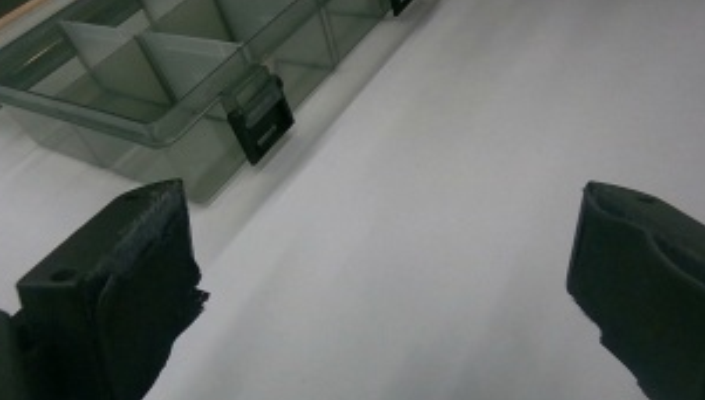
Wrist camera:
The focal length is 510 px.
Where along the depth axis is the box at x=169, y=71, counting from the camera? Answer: 8.9 in
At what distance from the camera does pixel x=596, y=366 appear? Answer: 4.9 in
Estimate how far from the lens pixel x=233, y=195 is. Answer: 7.9 in
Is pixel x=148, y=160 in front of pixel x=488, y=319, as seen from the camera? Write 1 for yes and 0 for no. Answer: 0
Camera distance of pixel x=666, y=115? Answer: 7.1 in
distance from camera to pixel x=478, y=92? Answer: 8.4 in
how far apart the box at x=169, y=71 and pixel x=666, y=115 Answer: 7.8 in
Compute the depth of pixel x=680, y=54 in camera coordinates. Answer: 8.0 in
